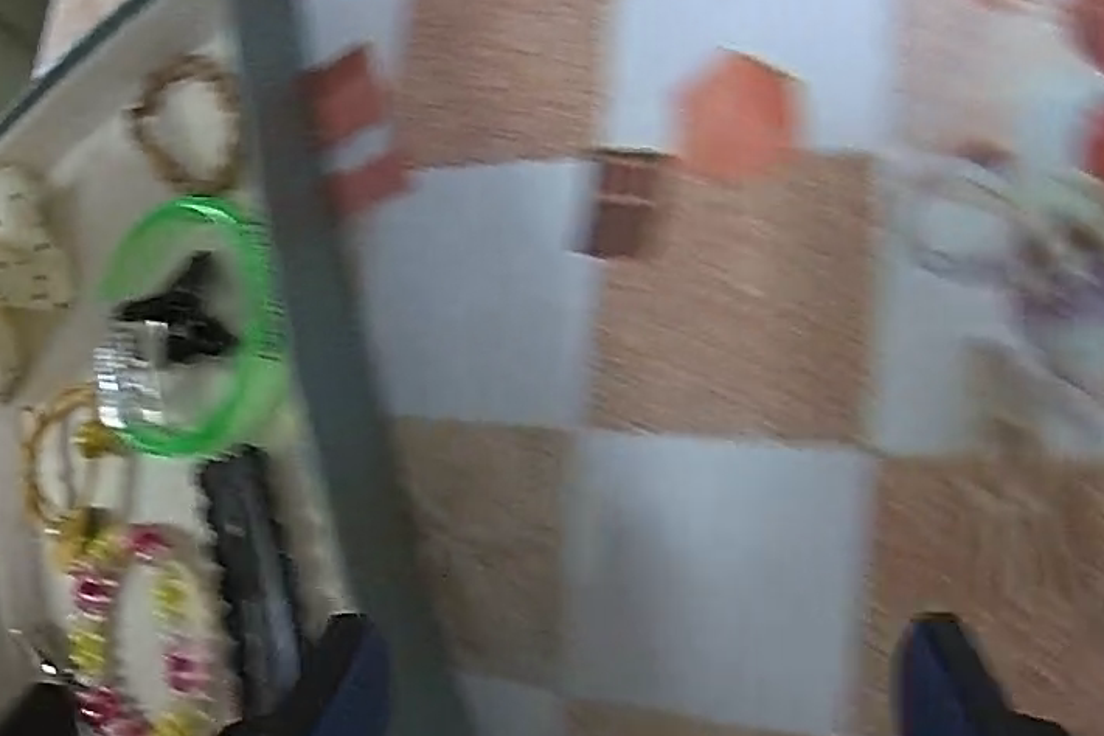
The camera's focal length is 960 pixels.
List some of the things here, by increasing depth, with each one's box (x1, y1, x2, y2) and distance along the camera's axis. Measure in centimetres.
1. black comb: [197, 447, 304, 717]; 24.3 cm
2. green plastic bangle: [99, 196, 290, 461]; 24.5 cm
3. brown beaded bracelet: [126, 54, 242, 196]; 28.4 cm
4. yellow bracelet: [22, 384, 137, 573]; 28.8 cm

